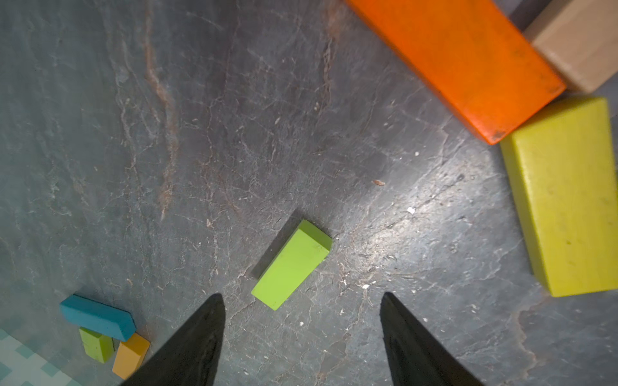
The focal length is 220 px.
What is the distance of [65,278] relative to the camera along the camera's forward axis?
26.9cm

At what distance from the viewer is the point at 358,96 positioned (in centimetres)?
11.5

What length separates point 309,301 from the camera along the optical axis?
0.18 meters

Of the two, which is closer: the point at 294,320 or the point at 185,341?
the point at 185,341

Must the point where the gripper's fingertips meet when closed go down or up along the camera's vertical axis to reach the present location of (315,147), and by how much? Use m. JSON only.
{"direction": "up", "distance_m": 0.073}

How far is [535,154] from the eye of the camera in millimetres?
93

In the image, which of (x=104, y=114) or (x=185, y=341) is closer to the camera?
(x=185, y=341)

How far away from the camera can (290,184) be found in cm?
14.5

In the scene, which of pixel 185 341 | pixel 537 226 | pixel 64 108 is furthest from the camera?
pixel 64 108

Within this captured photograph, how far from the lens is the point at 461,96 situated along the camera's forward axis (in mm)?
94

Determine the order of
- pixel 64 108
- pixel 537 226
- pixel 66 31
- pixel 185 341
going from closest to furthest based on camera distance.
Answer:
1. pixel 185 341
2. pixel 537 226
3. pixel 66 31
4. pixel 64 108

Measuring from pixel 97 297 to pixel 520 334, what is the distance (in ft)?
1.38

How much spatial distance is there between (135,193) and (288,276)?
5.72 inches

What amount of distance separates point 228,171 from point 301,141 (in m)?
0.06

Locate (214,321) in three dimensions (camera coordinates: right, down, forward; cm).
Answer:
(-3.5, 4.9, 8.5)

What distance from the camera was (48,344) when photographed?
373mm

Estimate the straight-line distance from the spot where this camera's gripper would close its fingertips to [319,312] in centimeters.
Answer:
10.1

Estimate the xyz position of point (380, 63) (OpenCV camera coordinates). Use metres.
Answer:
(0.038, -0.057, 0.107)

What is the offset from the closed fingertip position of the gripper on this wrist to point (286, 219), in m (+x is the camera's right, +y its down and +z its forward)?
(-0.013, -0.029, 0.060)

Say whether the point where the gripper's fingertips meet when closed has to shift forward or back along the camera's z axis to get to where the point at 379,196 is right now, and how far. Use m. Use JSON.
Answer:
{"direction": "forward", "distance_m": 0.037}

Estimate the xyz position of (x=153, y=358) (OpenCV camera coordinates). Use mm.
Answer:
(-44, 46, 63)

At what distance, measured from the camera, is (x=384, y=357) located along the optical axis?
184 mm

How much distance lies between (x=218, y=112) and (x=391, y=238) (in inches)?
5.33

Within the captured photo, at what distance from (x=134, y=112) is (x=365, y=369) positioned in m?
0.27

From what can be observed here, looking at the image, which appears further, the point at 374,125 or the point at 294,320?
the point at 294,320

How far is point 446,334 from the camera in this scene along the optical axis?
159 millimetres
